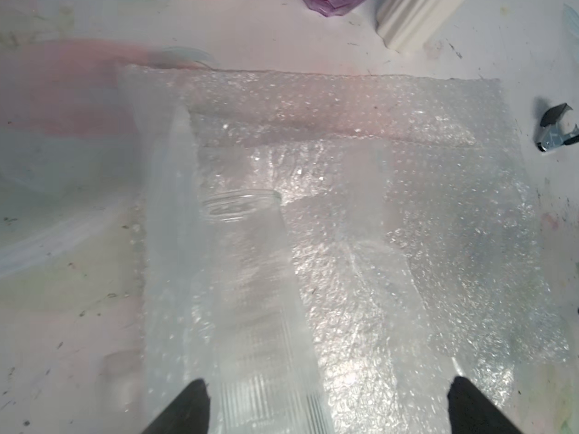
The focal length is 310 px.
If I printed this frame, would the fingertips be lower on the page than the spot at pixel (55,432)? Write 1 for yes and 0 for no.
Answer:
0
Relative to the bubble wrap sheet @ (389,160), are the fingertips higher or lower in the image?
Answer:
lower
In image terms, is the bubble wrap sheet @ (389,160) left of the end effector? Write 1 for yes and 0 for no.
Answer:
0
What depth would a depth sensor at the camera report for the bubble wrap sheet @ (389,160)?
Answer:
30.5 cm
